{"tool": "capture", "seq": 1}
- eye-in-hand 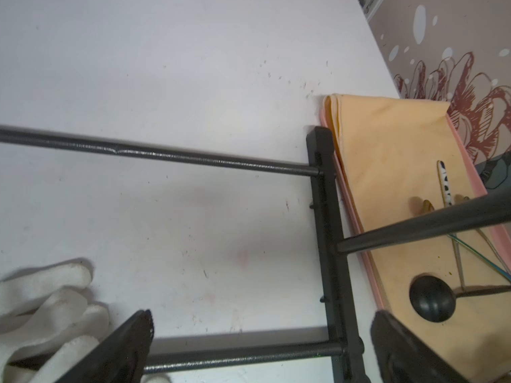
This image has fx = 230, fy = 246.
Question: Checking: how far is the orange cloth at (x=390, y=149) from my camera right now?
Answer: 344 mm

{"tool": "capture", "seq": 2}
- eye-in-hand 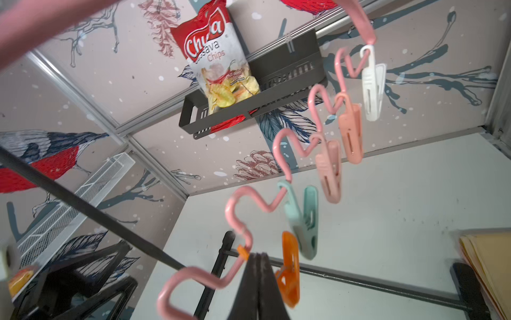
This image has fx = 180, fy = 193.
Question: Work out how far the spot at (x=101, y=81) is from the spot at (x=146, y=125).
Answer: 189 mm

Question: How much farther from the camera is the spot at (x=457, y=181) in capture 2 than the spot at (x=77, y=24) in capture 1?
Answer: 147 mm

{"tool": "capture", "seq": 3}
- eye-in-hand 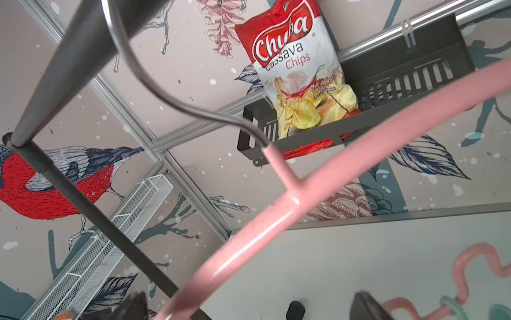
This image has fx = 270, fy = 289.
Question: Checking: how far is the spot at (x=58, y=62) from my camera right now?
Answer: 104 mm

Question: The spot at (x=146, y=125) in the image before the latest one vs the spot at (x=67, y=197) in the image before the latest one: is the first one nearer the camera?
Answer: no

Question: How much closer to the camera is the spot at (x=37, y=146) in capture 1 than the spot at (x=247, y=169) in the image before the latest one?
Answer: 578 mm

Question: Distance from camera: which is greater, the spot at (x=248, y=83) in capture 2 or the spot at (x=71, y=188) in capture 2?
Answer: the spot at (x=71, y=188) in capture 2

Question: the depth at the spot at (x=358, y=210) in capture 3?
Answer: 779 mm

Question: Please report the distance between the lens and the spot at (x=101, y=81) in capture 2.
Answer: 631 mm

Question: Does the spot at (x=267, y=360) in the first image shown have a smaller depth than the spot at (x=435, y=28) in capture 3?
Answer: yes

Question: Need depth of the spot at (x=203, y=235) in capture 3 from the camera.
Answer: 995 mm

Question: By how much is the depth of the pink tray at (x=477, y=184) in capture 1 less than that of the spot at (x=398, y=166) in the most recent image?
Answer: 309 mm

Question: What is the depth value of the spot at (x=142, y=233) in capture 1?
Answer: 235 mm

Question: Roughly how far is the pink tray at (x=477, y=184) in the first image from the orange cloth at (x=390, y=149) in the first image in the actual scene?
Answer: 165 mm

